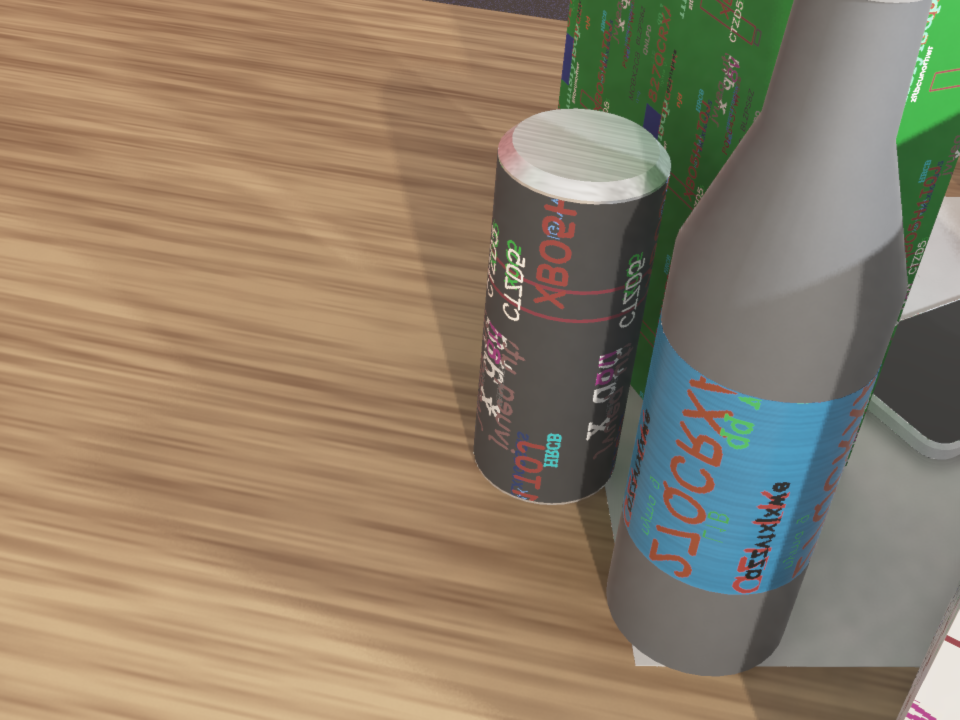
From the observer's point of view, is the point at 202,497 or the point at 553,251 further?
the point at 202,497

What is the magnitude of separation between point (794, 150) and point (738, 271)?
0.032 m

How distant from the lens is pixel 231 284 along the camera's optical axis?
1.690ft

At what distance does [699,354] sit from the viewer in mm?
302

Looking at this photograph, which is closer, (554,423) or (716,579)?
(716,579)

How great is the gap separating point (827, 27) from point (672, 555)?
0.158 metres

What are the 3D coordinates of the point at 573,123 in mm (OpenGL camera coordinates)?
(29, 74, -366)

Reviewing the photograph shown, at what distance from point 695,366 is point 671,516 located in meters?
0.054

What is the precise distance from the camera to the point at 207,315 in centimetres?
49.7

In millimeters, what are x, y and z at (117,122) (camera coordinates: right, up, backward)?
(-191, 125, -619)

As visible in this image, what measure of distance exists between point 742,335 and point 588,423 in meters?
0.113

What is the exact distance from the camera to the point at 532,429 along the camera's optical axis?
1.302ft

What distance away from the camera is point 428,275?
0.530m

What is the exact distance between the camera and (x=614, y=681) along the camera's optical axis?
367 millimetres

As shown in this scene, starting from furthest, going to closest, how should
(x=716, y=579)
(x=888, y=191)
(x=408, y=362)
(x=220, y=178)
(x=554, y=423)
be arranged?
(x=220, y=178) > (x=408, y=362) > (x=554, y=423) > (x=716, y=579) > (x=888, y=191)

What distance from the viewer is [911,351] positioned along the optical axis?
1.622 ft

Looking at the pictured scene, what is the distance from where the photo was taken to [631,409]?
18.39 inches

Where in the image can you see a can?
(565, 299)
